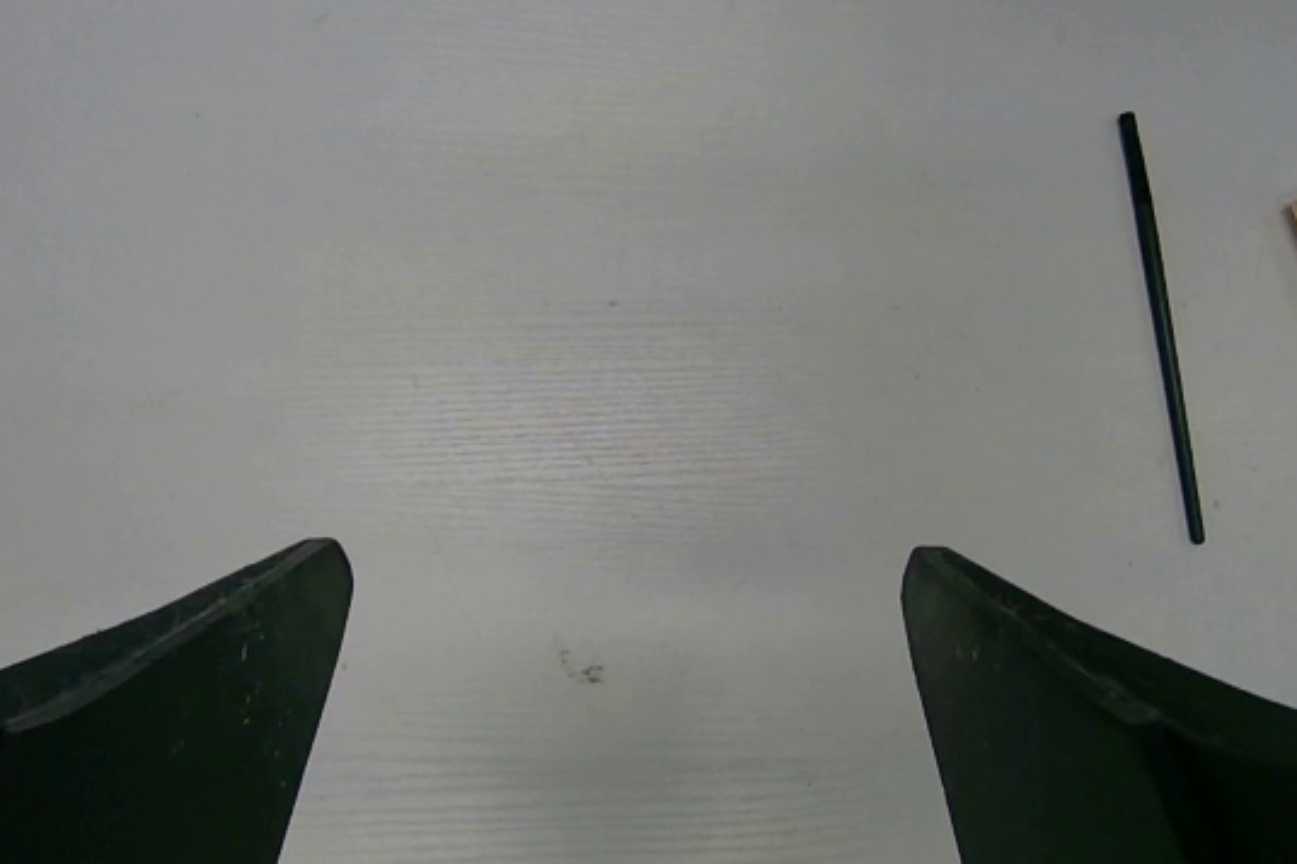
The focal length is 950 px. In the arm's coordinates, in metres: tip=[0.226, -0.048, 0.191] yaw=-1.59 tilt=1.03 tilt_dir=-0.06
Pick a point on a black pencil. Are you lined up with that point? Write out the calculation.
Black pencil: at (1131, 122)
Spot straight below the gripper: (615, 576)
Gap right in the image ≈ 0.192 m
Gap up in the image ≈ 0.170 m
Image right, in the arm's axes = (cos(yaw), sin(yaw)) = (cos(-1.59), sin(-1.59)) = (-0.019, -1.000)
Image up, in the arm's axes = (-sin(yaw), cos(yaw)) = (1.000, -0.019)
Move = gap right * image right + gap up * image up = 0.192 * (-0.019, -1.000) + 0.170 * (1.000, -0.019) = (0.166, -0.195) m
New position = tip + move = (0.226, -0.048) + (0.166, -0.195) = (0.392, -0.243) m
Length of the move = sqrt(0.166^2 + (-0.195)^2) = 0.256 m
Lined up (within 0.02 m)? 0.256 >= 0.02, so no
